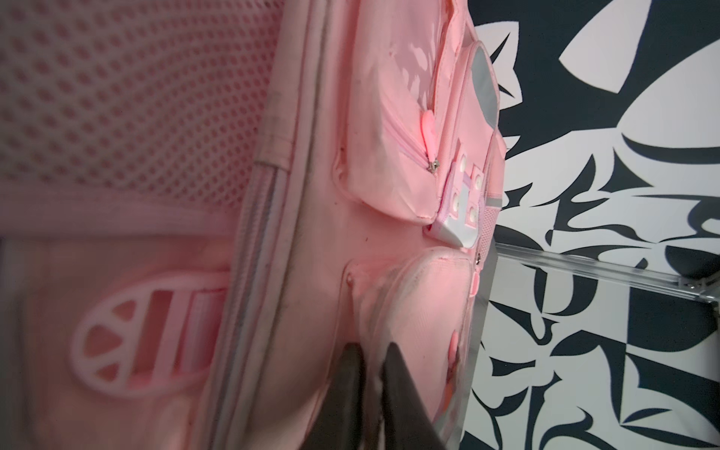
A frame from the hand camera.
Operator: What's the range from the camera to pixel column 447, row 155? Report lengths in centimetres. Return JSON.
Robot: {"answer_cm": 17.0}
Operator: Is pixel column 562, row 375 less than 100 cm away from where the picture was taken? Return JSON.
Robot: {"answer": true}
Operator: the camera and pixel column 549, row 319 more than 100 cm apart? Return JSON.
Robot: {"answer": false}
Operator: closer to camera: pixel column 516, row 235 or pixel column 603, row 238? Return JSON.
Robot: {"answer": "pixel column 603, row 238"}
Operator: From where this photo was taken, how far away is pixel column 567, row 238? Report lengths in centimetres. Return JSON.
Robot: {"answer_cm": 61.9}
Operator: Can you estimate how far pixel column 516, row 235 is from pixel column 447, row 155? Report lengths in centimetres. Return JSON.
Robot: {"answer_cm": 64.1}
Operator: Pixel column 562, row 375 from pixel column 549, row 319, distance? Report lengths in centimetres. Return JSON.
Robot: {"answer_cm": 12.2}
